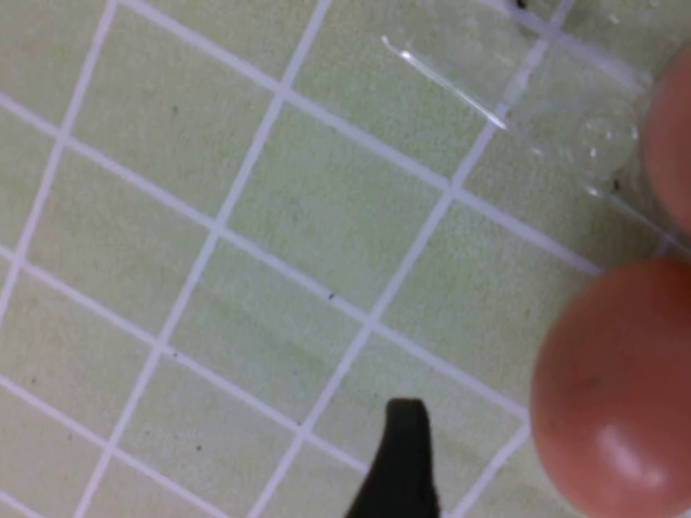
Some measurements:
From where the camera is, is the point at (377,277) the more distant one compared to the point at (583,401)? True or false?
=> true
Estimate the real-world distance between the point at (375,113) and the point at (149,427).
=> around 0.117 metres
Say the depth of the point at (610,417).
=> around 0.129 metres
